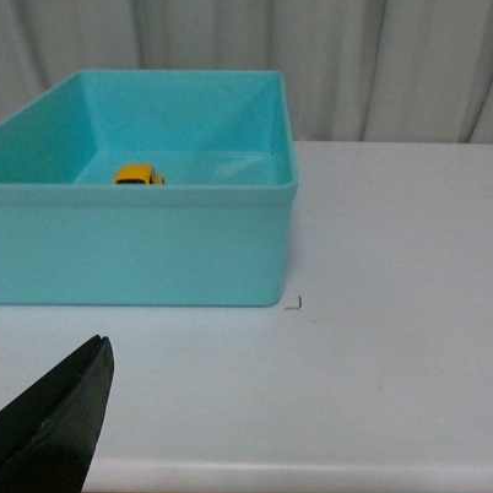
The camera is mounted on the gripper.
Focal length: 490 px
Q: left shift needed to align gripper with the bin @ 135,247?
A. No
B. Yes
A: B. Yes
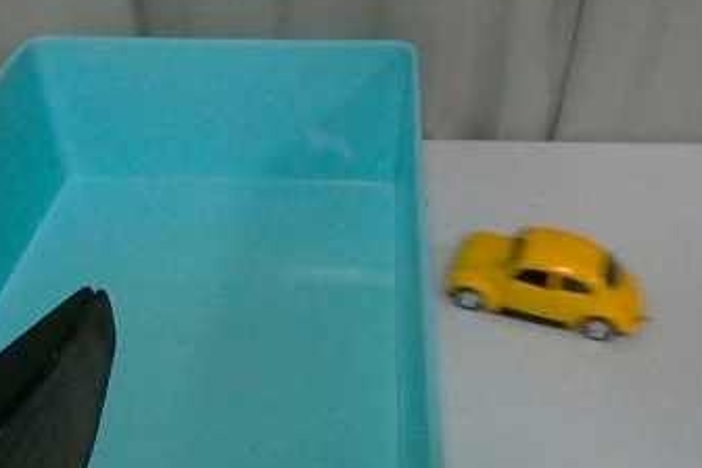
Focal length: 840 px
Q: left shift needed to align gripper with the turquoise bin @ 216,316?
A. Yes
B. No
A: A. Yes
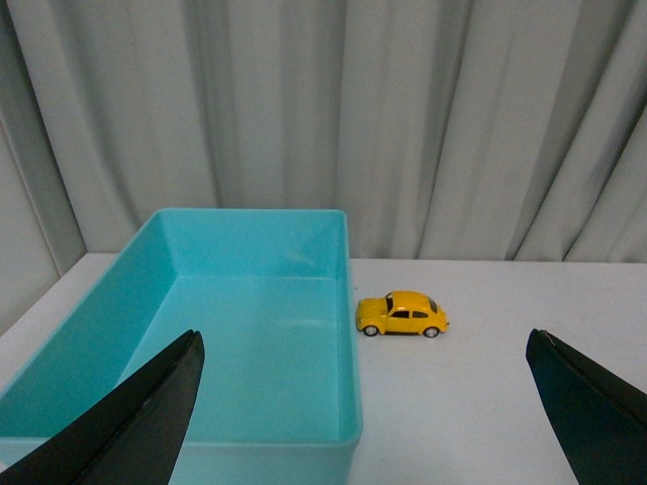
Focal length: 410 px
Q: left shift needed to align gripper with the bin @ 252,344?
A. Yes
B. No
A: A. Yes
